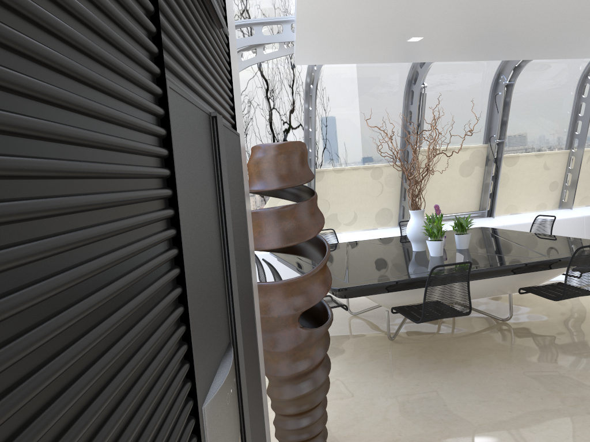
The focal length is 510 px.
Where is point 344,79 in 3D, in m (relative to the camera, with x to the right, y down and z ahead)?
(0.69, -1.98, 7.14)

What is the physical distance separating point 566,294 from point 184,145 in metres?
4.38

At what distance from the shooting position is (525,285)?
16.3 feet

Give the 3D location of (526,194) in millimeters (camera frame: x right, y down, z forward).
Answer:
(3941, -446, 8684)

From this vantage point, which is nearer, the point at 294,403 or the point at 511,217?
the point at 294,403

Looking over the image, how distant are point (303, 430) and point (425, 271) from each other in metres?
1.96

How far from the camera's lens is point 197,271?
93 cm

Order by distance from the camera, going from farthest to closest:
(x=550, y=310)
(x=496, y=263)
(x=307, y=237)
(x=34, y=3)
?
(x=550, y=310) > (x=496, y=263) > (x=307, y=237) > (x=34, y=3)

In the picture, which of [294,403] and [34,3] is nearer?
[34,3]

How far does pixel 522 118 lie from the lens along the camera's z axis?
822 cm

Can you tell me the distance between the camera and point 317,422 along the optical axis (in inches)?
113

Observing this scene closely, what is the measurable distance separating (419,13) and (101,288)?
4308 millimetres

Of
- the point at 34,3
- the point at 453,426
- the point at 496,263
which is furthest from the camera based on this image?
the point at 496,263

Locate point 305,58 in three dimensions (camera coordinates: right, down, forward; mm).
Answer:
(115, -1753, 5503)

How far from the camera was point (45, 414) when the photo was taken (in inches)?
14.5

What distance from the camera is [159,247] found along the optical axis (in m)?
0.72

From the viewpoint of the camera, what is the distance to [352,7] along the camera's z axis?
3943 mm

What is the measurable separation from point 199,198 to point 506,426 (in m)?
2.94

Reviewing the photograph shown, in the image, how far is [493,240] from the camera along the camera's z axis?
573 cm

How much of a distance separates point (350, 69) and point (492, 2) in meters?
3.09

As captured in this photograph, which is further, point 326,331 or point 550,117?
point 550,117

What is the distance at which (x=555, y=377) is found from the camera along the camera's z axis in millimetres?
3807

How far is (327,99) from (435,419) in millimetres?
4976
